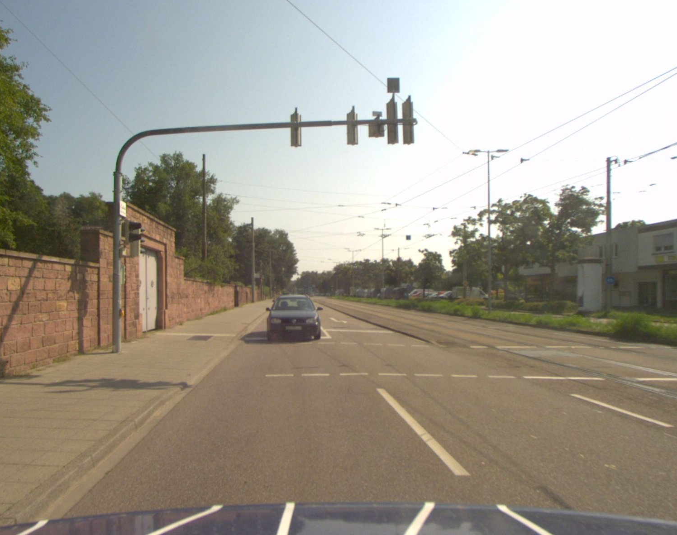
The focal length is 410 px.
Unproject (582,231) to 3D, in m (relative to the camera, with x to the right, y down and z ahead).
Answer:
(21.00, -2.97, 39.56)

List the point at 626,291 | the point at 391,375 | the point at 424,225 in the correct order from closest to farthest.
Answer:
the point at 391,375
the point at 424,225
the point at 626,291

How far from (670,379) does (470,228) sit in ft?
132

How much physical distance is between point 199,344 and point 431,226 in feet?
70.2

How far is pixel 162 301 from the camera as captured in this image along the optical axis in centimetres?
1448

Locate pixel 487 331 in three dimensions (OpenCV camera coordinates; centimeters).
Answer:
(613, 280, 1821)

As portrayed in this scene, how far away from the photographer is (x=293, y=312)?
13.9 metres

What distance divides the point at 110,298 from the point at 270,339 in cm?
483

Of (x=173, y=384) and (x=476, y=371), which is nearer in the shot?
(x=173, y=384)

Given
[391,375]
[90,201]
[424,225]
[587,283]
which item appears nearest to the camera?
[391,375]

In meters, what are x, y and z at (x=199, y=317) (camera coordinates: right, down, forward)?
(-7.20, 2.57, 20.08)

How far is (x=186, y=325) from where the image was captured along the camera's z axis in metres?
17.0

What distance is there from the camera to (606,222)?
37.5 meters

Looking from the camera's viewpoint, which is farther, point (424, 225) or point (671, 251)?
point (671, 251)

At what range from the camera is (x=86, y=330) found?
29.1 feet

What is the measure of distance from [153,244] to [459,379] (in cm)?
1065

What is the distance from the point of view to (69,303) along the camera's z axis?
8.17m

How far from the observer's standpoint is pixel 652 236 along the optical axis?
36.2 metres

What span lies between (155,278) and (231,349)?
495 centimetres

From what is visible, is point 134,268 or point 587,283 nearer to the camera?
point 134,268

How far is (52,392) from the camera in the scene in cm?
586

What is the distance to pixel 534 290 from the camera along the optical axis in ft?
186

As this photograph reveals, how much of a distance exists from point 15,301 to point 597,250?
46.0 metres
